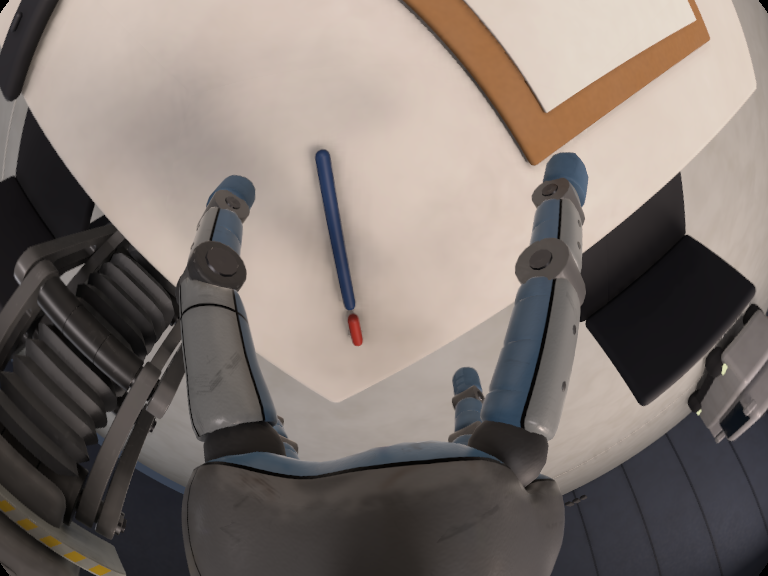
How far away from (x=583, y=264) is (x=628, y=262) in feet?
0.56

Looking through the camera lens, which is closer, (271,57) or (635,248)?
(271,57)

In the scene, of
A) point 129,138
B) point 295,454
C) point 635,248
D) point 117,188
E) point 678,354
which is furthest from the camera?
point 635,248

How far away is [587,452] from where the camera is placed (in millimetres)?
2639

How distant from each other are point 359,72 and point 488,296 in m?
0.21

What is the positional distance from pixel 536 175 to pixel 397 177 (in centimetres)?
10.7

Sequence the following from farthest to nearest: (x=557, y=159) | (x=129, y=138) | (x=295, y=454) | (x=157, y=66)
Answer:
1. (x=129, y=138)
2. (x=157, y=66)
3. (x=295, y=454)
4. (x=557, y=159)

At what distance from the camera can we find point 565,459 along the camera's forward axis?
8.574ft

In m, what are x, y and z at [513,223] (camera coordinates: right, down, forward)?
(0.103, -0.051, 0.206)

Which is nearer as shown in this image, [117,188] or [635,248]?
[117,188]

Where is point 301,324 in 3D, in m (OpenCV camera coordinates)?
(-0.076, 0.034, 0.255)

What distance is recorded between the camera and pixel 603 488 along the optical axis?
148.06 inches

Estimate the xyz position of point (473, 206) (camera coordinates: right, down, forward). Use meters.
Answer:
(0.066, -0.060, 0.198)

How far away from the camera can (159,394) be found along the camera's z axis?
0.743 ft

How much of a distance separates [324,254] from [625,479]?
293.07 inches

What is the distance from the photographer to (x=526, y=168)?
181mm

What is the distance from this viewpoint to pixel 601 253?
1.721 ft

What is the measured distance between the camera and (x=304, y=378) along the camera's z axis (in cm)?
29.8

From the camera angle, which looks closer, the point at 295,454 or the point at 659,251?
the point at 295,454

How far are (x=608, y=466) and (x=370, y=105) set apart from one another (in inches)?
264.80

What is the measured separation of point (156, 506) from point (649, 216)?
7348 mm

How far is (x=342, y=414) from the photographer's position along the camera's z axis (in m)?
1.62

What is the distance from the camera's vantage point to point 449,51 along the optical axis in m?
0.14
